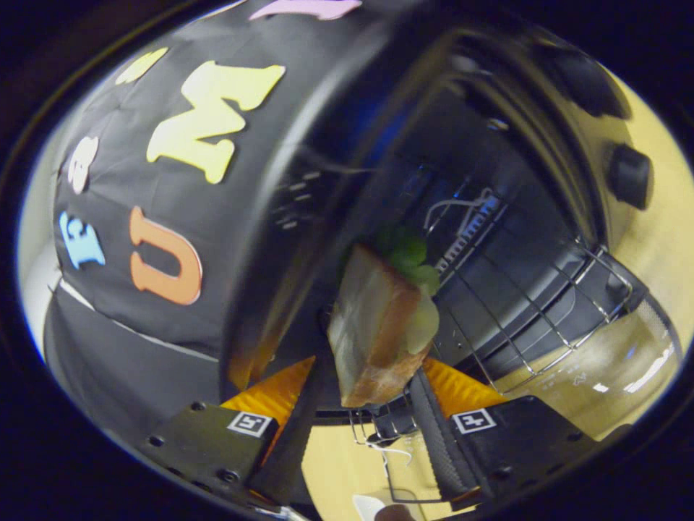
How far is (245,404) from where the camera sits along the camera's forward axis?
73 millimetres

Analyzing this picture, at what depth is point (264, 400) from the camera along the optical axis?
7.9 centimetres

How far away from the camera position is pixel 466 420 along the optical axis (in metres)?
0.05

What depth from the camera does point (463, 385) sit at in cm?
8.1

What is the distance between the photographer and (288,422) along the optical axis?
66mm

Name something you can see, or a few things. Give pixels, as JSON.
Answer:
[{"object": "black toaster oven", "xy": [546, 216]}, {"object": "light wooden table", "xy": [673, 245]}, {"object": "glass door", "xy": [611, 373]}, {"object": "wire rack", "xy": [519, 310]}, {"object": "sandwich", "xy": [377, 326]}]
